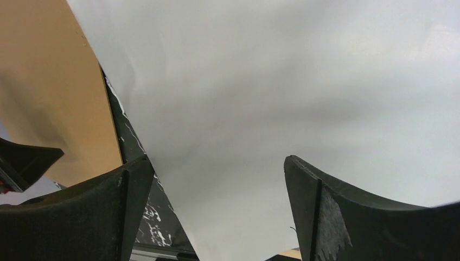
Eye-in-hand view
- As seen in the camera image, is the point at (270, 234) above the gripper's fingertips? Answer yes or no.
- No.
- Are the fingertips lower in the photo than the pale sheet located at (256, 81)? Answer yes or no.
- Yes.
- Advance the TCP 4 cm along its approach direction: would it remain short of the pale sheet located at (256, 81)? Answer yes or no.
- Yes
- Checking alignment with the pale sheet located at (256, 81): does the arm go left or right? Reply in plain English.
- From what I can see, right.
